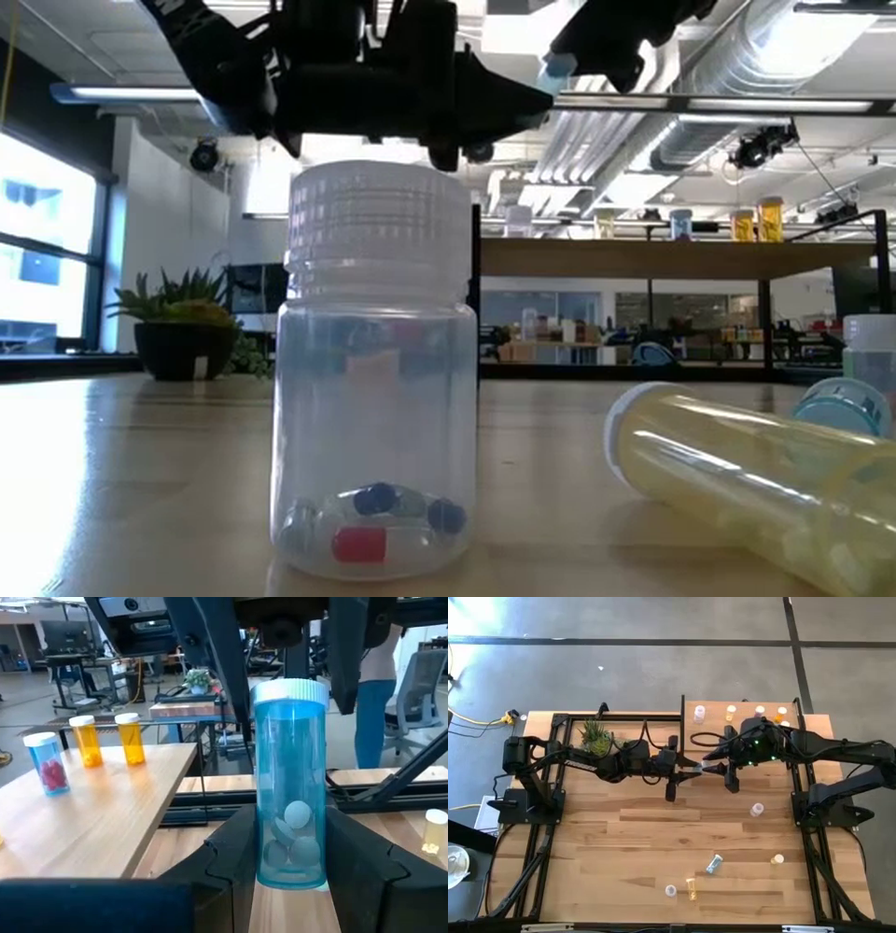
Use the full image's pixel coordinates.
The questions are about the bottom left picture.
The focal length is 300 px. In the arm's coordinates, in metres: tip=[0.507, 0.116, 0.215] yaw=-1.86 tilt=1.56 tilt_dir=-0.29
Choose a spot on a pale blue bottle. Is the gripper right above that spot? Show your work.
Pale blue bottle: at (289, 785)
Going straight down, the gripper lands at: (294, 820)
Error right in the picture ≈ -0.001 m
Error up in the picture ≈ -0.014 m, after correcting for the viewing angle (in raw pixels, the point is above the landing spot)
Picture right, in the arm's axes = (cos(yaw), sin(yaw)) = (cos(-1.86), sin(-1.86)) = (-0.285, -0.958)
Picture up, in the arm's axes = (-sin(yaw), cos(yaw)) = (0.958, -0.285)
Move = error right × picture right + error up × picture up = -0.001 × (-0.285, -0.958) + (-0.014) × (0.958, -0.285) = (-0.013, 0.005) m
Goal = tip + move = (0.507, 0.116) + (-0.013, 0.005) = (0.494, 0.121) m
Distance to move = √((-0.013)² + 0.005²) = 0.014 m
Lined up (within 0.02 m)? 0.014 < 0.02, so yes
